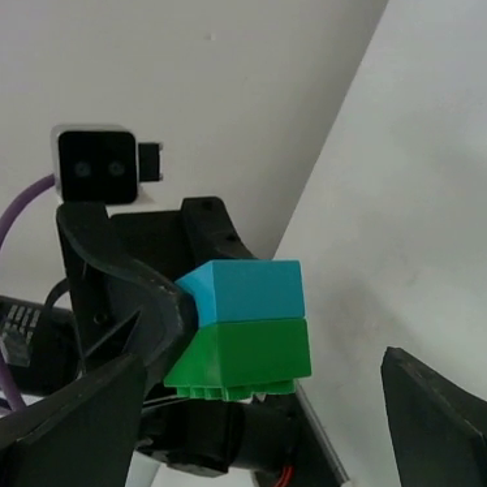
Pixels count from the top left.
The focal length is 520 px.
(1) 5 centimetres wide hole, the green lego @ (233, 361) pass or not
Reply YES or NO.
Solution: YES
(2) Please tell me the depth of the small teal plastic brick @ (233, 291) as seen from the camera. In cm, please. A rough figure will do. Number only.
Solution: 15
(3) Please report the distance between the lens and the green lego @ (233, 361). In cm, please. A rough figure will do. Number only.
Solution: 15
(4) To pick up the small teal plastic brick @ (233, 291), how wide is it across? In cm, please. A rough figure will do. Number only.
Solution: 2
